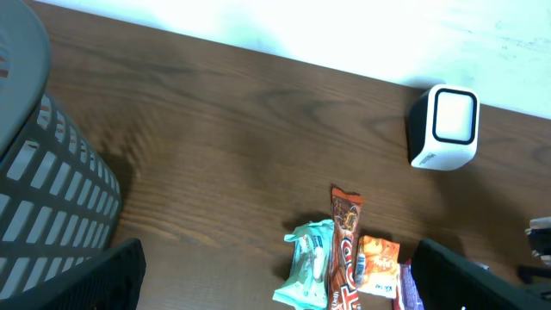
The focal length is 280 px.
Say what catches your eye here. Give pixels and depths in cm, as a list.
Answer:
- grey slatted basket (47, 202): 21.4 cm

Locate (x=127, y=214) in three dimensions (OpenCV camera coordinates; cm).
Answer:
(-21.2, 8.4, 39.4)

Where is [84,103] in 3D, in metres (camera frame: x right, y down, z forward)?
(-0.310, -0.083, 0.445)

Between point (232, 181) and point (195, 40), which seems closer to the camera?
point (232, 181)

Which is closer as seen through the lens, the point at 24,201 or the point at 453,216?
the point at 24,201

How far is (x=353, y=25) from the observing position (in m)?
0.433

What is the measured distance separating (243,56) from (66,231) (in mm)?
389

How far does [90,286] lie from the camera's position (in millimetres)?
72

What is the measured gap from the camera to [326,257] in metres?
0.375

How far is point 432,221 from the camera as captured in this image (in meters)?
0.448

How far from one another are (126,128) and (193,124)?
10.3cm

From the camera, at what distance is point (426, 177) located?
475mm

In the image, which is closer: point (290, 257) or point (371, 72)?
point (290, 257)

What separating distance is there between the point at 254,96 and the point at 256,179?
152 mm

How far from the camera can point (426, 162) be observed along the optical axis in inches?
18.02

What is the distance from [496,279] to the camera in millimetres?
66

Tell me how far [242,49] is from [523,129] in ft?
1.853

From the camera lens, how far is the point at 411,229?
43.9cm
